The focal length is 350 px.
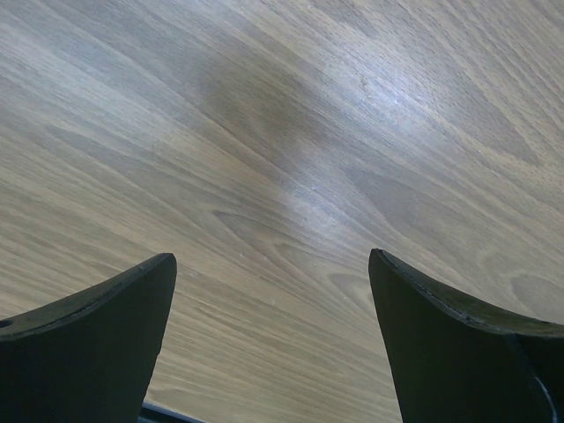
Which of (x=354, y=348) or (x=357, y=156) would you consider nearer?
(x=357, y=156)

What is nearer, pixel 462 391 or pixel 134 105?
pixel 462 391

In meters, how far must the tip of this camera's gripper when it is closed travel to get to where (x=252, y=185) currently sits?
0.070

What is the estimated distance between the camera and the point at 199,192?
0.206m

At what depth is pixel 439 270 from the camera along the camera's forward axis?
0.249 meters

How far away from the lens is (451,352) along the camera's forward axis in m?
0.077

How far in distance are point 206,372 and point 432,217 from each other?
206mm

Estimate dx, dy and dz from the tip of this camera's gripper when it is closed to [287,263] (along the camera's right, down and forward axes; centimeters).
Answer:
(0.8, 1.4, 8.5)

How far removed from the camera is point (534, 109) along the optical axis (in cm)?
20.1

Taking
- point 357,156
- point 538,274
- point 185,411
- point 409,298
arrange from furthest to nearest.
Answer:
1. point 185,411
2. point 538,274
3. point 357,156
4. point 409,298

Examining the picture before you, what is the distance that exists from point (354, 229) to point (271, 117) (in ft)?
0.295

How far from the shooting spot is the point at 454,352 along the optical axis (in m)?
0.075

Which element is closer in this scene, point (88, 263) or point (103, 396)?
point (103, 396)

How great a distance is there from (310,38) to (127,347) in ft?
0.520

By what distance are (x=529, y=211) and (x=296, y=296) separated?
0.169 meters

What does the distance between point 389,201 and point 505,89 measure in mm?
89

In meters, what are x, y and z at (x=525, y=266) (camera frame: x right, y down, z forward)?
(0.179, 0.039, 0.255)

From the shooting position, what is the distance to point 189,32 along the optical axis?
0.552 ft

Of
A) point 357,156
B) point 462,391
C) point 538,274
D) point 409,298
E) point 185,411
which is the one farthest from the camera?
point 185,411

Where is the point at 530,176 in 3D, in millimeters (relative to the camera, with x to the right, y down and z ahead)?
(158, -24, 221)

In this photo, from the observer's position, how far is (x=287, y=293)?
0.246 metres

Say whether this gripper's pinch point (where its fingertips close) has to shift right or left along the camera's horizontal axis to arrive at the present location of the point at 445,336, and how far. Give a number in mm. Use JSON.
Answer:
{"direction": "right", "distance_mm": 42}

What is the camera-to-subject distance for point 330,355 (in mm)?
278

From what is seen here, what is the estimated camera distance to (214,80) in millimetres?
179

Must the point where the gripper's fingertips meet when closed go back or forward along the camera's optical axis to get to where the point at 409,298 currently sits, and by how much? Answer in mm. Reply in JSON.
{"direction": "back", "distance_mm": 47}

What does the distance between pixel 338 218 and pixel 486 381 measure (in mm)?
161

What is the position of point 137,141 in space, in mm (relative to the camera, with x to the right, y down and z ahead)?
(-80, -40, 190)
